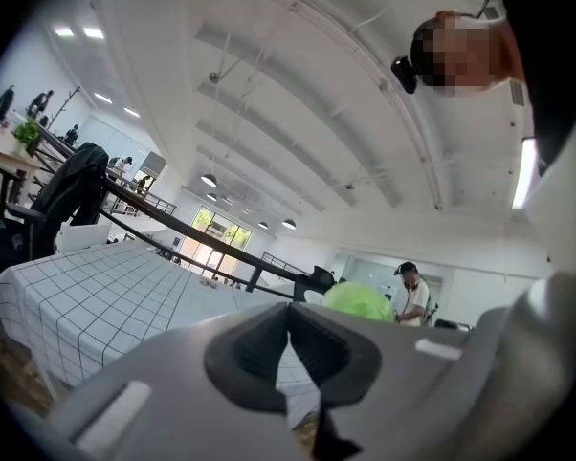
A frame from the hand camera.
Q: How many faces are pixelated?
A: One face is pixelated.
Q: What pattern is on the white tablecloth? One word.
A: Grid
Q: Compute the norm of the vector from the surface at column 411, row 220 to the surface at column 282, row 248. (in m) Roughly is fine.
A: 4.6 m
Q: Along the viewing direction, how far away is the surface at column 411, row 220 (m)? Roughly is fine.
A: 3.0 m
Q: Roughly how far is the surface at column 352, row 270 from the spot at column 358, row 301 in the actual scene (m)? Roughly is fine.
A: 5.7 m
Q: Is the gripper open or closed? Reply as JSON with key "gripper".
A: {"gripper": "open"}
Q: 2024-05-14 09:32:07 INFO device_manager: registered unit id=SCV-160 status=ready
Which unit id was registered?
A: The registered unit id was SCV-160.
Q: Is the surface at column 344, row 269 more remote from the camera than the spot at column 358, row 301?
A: Yep
